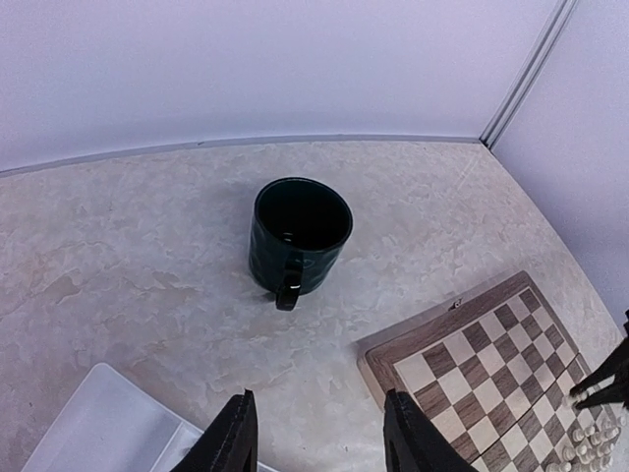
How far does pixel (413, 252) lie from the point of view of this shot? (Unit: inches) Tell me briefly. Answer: 16.9 inches.
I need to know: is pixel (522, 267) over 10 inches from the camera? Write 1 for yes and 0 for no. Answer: 1
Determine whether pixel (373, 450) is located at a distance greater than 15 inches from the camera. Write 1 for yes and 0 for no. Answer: 0
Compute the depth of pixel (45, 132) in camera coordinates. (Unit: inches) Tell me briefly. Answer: 13.9 inches.
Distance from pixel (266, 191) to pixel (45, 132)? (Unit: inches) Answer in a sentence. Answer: It's about 13.2 inches.
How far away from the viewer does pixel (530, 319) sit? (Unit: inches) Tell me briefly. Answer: Roughly 14.6 inches from the viewpoint.
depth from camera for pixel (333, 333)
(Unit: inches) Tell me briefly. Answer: Estimated at 13.0 inches.
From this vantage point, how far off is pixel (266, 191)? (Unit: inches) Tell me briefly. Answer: Roughly 12.2 inches.
